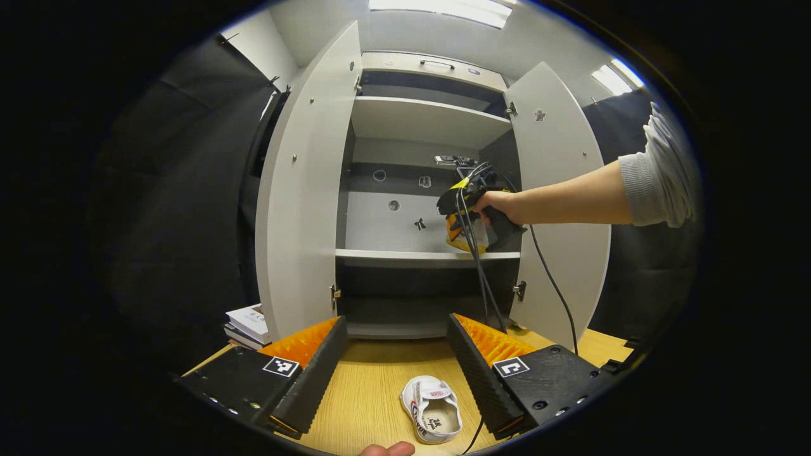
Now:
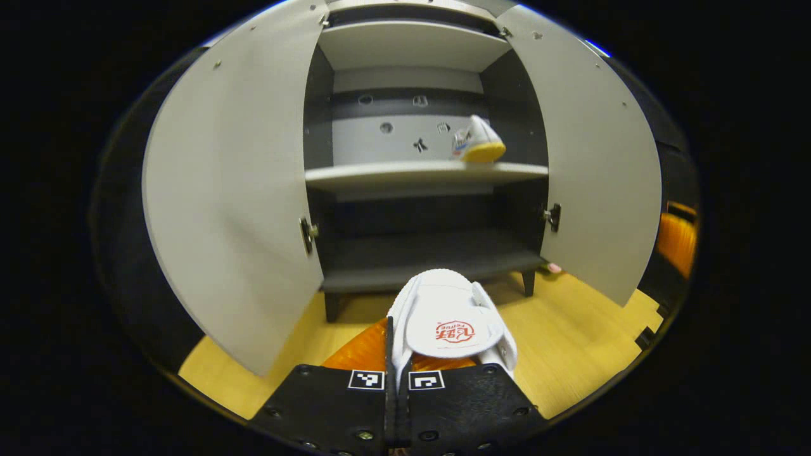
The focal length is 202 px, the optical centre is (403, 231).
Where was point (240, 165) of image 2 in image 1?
[307, 251]
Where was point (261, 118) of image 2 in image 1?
[317, 211]
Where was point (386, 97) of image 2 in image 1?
[397, 176]
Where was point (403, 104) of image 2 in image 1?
[410, 184]
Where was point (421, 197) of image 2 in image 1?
[416, 269]
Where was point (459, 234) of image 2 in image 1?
[445, 300]
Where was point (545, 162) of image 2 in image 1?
[518, 248]
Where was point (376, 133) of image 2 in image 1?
[385, 210]
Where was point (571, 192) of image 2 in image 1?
[537, 271]
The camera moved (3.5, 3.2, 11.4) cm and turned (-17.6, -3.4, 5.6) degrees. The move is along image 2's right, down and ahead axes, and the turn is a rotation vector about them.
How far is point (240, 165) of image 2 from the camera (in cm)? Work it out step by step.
In image 1: (307, 251)
Lens distortion: too large to triangulate
Depth ≈ 12.4 cm
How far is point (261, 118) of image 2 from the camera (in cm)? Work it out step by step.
In image 1: (317, 211)
Lens distortion: too large to triangulate
Depth ≈ 13.8 cm
